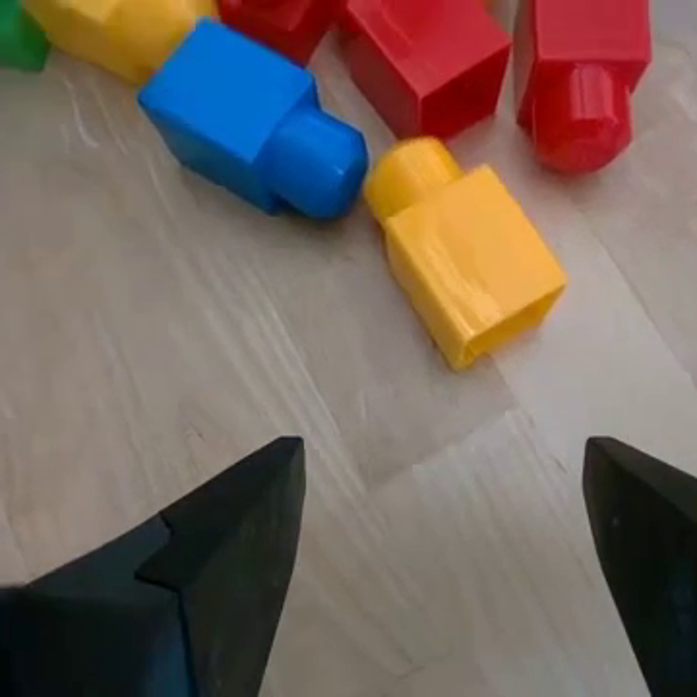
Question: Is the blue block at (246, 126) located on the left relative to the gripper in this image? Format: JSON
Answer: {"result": true}

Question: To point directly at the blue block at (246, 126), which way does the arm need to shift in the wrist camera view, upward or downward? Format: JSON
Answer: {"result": "up"}

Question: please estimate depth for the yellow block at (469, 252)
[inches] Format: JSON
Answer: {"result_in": 6.1}

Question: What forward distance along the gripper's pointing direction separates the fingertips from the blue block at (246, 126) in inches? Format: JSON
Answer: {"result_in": 3.1}

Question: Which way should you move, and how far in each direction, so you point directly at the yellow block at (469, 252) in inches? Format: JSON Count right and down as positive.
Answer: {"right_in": 0.4, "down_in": -1.0}

